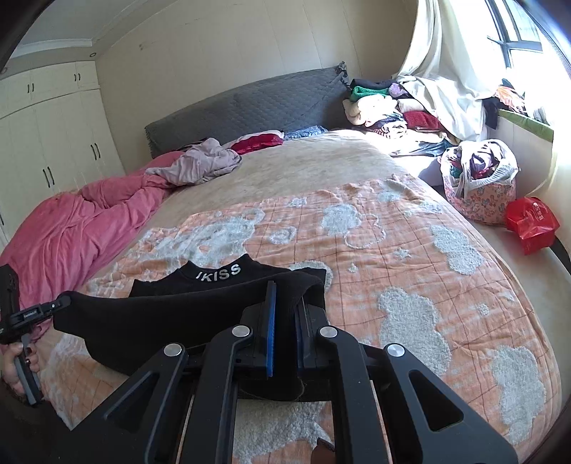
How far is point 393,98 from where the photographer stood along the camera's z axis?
4.123ft

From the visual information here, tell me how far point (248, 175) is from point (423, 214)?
81.4 cm

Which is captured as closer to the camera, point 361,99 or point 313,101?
point 361,99

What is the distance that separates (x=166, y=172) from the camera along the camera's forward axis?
1102 millimetres

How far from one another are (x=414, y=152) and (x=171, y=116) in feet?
7.63

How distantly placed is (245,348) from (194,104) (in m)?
2.44

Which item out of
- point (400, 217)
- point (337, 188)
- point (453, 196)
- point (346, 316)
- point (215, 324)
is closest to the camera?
point (215, 324)

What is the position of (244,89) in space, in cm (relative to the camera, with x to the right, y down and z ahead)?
(-37.2, -138.5, 175.2)

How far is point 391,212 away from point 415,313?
0.28 m

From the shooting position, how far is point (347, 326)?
260 millimetres

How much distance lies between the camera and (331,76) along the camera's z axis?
5.207 ft

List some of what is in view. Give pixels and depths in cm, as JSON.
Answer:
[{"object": "orange blanket", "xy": [393, 257], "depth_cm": 34.1}, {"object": "bed", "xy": [321, 168], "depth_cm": 85.0}]

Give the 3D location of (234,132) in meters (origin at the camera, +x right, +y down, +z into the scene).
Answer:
(-0.470, -0.968, 1.890)

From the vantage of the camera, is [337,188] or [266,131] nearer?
[337,188]

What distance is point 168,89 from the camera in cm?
181.3

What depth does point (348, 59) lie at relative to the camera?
1.60 metres

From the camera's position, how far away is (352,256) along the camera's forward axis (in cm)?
37.0

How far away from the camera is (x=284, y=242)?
1.524 feet
